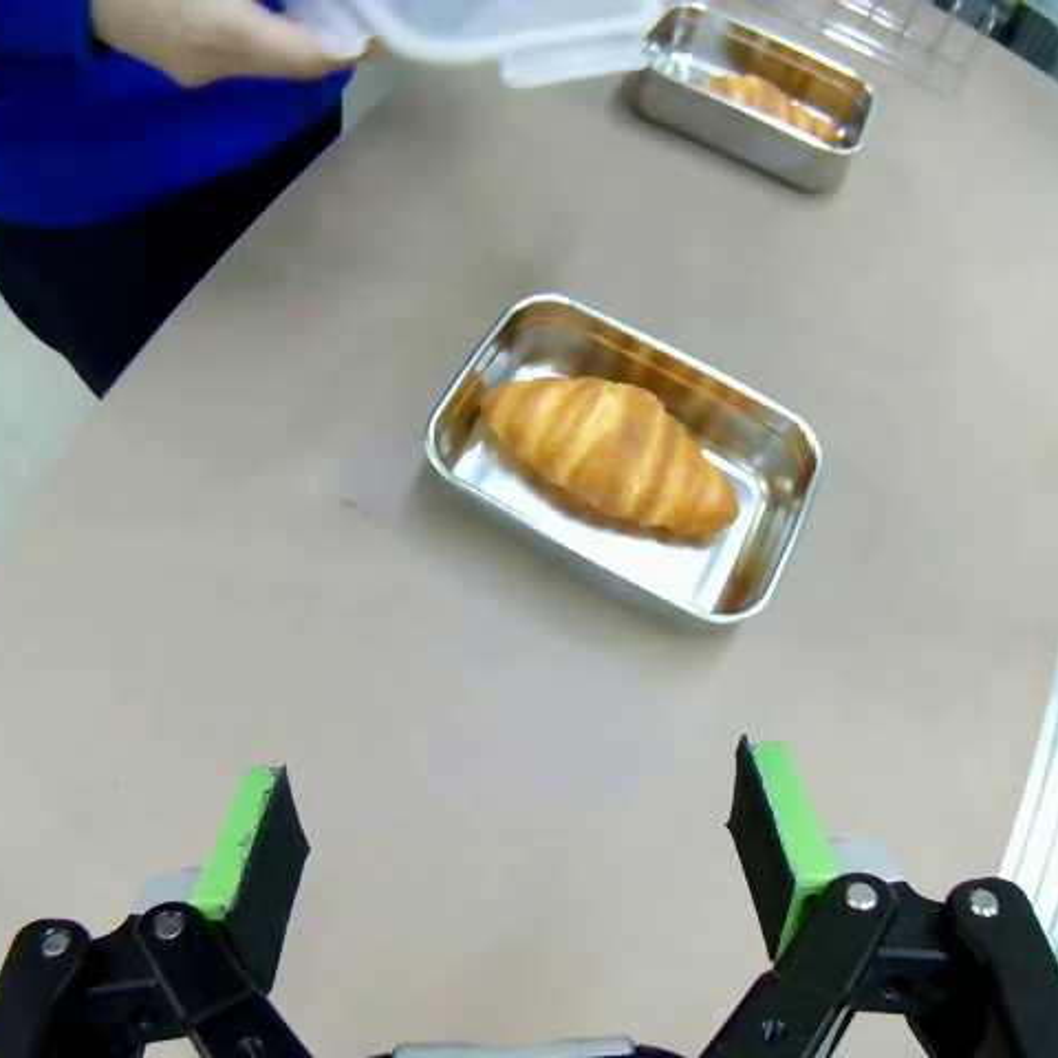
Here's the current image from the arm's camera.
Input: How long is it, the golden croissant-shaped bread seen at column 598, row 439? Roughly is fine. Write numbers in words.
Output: one hundred forty-five millimetres
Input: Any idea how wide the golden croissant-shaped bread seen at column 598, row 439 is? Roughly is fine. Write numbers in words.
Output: sixty-eight millimetres
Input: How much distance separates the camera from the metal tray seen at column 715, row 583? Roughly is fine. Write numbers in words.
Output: four hundred twenty millimetres
